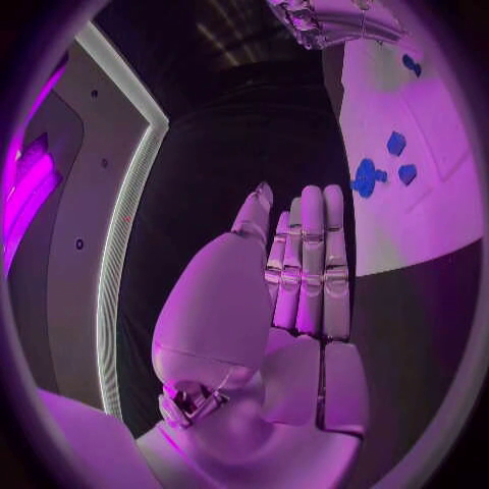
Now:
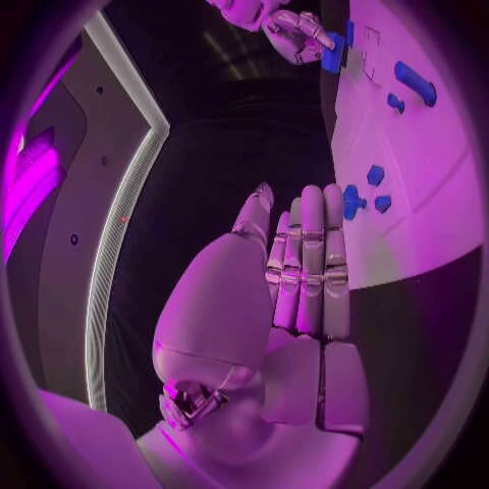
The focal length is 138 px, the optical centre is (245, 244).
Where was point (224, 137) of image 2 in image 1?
[225, 125]
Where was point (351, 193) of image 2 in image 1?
[368, 166]
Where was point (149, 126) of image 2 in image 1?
[147, 123]
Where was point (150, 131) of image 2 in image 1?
[149, 128]
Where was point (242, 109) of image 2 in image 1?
[242, 96]
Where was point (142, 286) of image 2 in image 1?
[149, 284]
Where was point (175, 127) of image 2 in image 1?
[174, 122]
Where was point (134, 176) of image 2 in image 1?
[136, 175]
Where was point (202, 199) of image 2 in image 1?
[205, 190]
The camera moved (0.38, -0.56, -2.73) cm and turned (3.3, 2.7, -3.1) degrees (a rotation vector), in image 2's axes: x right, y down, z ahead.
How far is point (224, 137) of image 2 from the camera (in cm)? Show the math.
Match in image 1: (225, 125)
Lens distortion: too large to triangulate
Estimated depth ≈ 102.6 cm
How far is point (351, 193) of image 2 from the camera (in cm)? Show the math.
Match in image 1: (368, 166)
Lens distortion: too large to triangulate
Estimated depth ≈ 20.1 cm
